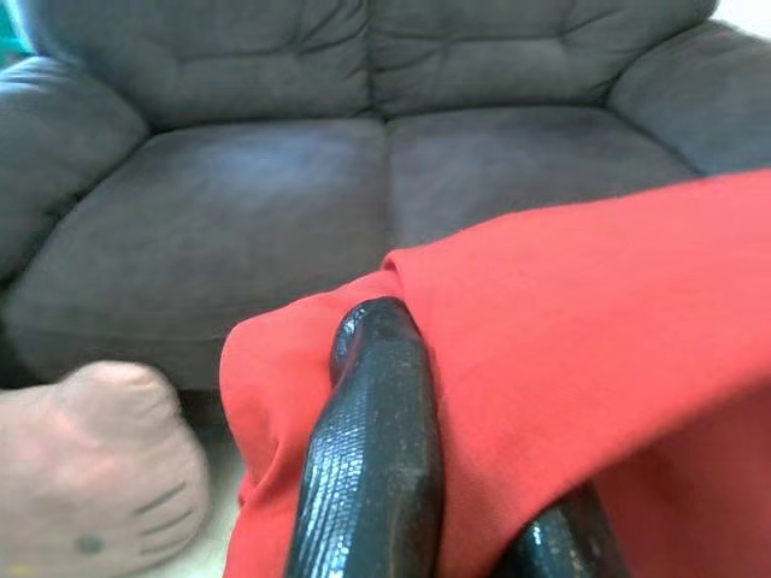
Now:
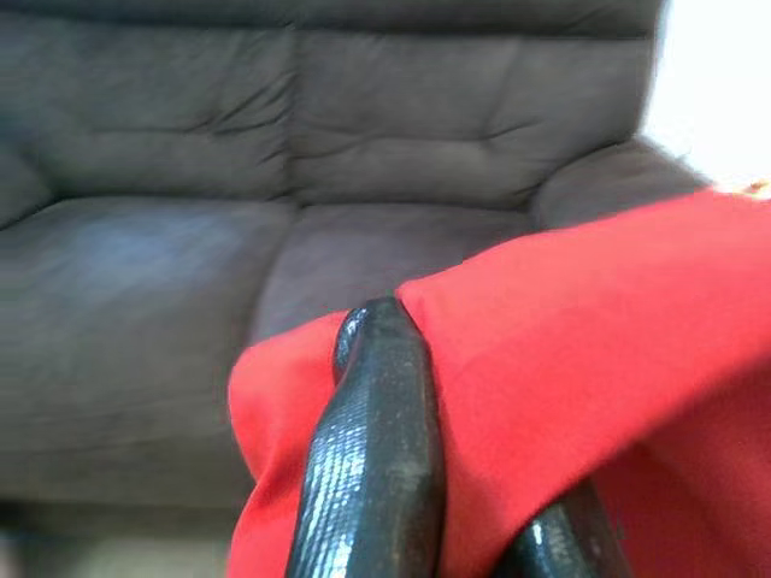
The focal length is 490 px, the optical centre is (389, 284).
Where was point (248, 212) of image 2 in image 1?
[344, 127]
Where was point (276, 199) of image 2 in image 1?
[360, 115]
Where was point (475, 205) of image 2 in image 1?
[556, 102]
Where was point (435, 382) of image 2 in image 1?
on the gripper
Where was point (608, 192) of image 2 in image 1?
[697, 72]
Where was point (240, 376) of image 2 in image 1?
on the gripper
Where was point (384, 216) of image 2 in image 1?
[476, 118]
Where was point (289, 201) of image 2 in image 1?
[374, 116]
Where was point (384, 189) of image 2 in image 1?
[468, 94]
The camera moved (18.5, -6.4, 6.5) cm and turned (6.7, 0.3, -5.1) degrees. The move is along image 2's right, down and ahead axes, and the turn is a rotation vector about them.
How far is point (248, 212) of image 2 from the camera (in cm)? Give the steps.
Match in image 1: (344, 127)
Lens distortion: small
With the camera's turn undone = (344, 127) rotated by (-6.7, -0.3, 5.1) degrees = (354, 185)
Shift in x = 354 - 248 = 106 px
Pixels from centre = 354 - 389 = -35 px
Depth = (focal length * move right - pixels from centre * move ahead) / shift = (490 * 18.5 - (-35) * 6.5) / 106 = (9065 - (-227.5)) / 106 = 9292.5 / 106 = 87.7 cm
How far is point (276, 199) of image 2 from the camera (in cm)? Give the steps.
Match in image 1: (360, 115)
Lens distortion: small
With the camera's turn undone = (360, 115) rotated by (-6.7, -0.3, 5.1) degrees = (371, 175)
Shift in x = 371 - 276 = 95 px
Pixels from centre = 371 - 389 = -18 px
Depth = (focal length * move right - pixels from centre * move ahead) / shift = (490 * 18.5 - (-18) * 6.5) / 95 = (9065 - (-117)) / 95 = 9182 / 95 = 96.7 cm
